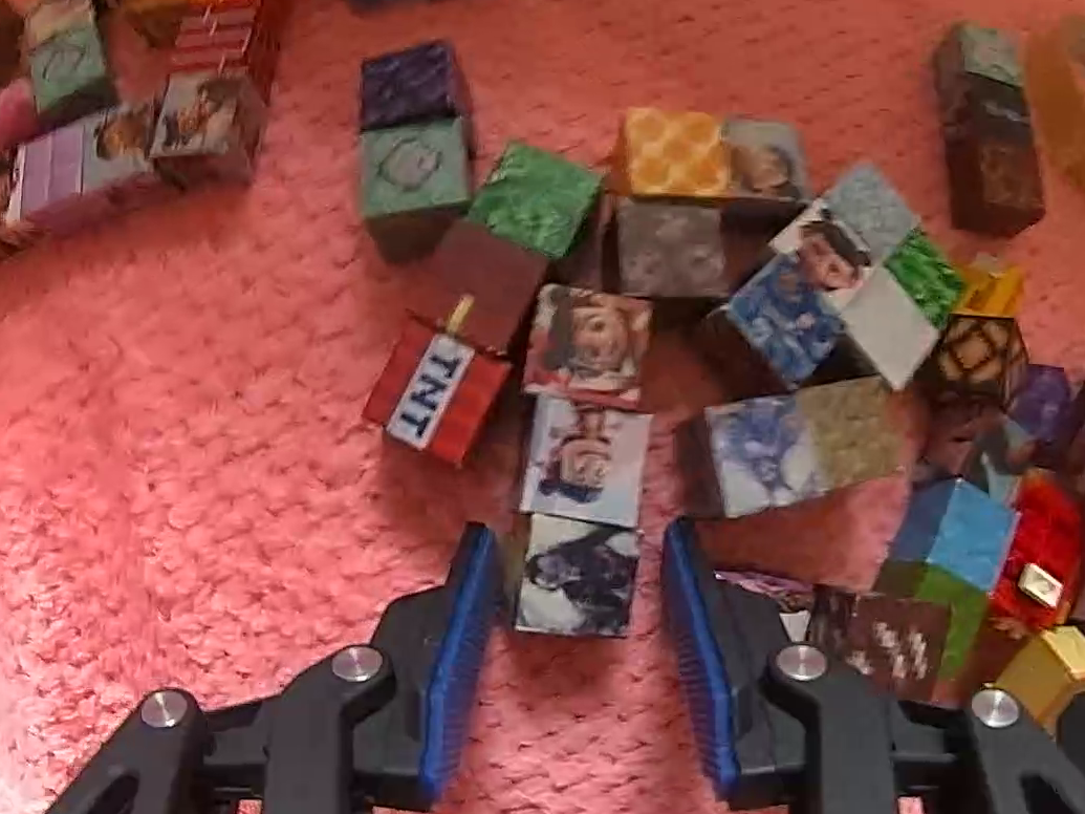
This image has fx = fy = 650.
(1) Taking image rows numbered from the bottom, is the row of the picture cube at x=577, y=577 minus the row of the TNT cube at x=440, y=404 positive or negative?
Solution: Negative.
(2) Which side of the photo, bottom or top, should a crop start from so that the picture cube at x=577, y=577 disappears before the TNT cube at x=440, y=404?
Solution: Bottom.
